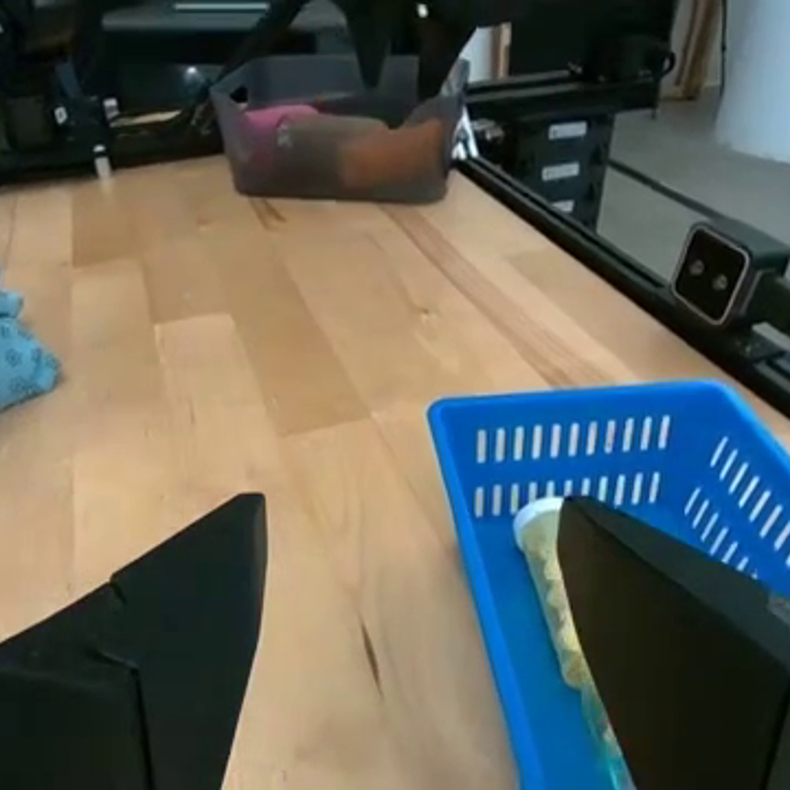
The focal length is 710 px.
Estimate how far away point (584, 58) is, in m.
0.789
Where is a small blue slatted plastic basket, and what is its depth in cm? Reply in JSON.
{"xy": [659, 448], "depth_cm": 29.3}
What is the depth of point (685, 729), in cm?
7.3
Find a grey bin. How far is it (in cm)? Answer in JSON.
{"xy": [363, 150], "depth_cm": 57.3}
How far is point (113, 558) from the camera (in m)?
0.313
